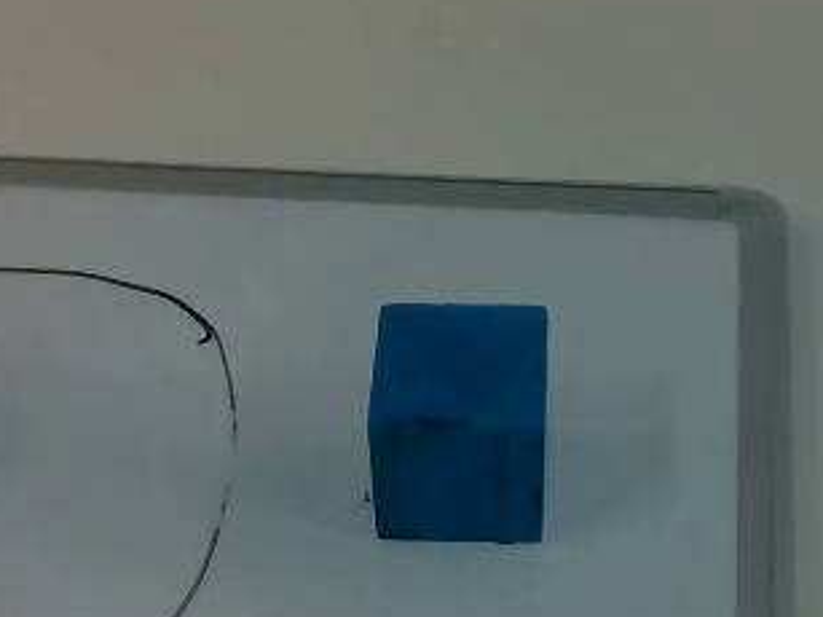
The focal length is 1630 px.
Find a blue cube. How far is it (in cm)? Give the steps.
Pixel: (462, 368)
Opposite edges: (454, 539), (459, 306)
Apparent span = √((459 − 454)² + (539 − 306)²) = 233 px
Real span ≈ 6.7 cm
Distance = focal length × real span ÷ apparent span = 1630 × 6.7 ÷ 233 = 46.9 cm
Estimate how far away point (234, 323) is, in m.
0.539
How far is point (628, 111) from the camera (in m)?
0.620
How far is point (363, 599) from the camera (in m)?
0.462
